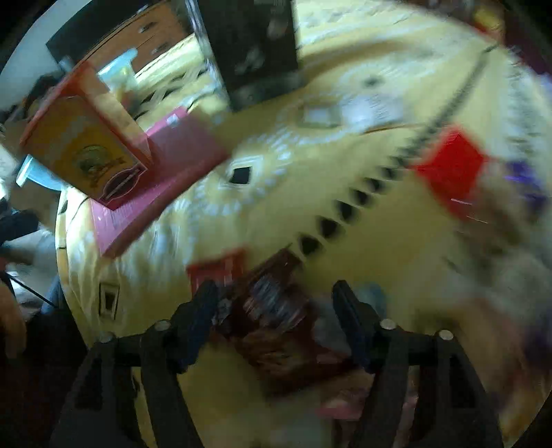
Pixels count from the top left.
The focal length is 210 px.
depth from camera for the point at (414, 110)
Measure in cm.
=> 16.5 cm
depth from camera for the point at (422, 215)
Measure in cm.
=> 13.2 cm
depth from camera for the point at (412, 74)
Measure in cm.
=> 18.4 cm
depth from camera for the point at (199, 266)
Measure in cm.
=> 15.6 cm
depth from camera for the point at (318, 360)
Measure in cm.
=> 11.2 cm
